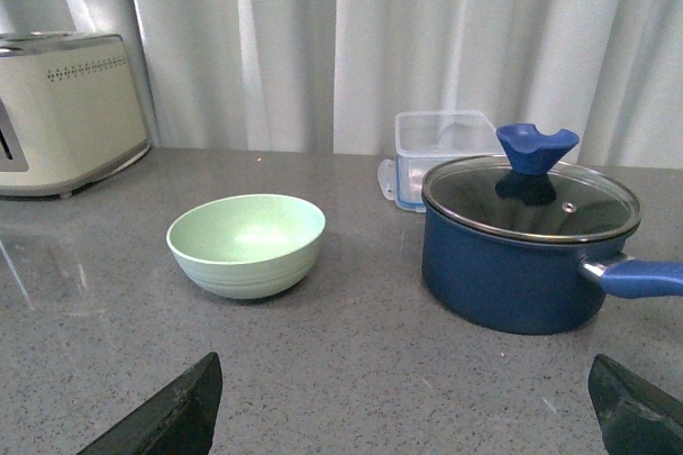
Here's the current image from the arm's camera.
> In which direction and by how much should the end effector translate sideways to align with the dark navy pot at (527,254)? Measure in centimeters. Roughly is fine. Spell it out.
eleven centimetres right
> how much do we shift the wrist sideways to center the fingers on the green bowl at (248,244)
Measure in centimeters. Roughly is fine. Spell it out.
twelve centimetres left
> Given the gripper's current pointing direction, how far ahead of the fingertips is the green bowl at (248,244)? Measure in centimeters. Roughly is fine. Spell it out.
thirty-two centimetres
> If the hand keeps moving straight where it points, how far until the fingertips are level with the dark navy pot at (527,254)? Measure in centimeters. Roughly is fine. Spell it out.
nineteen centimetres
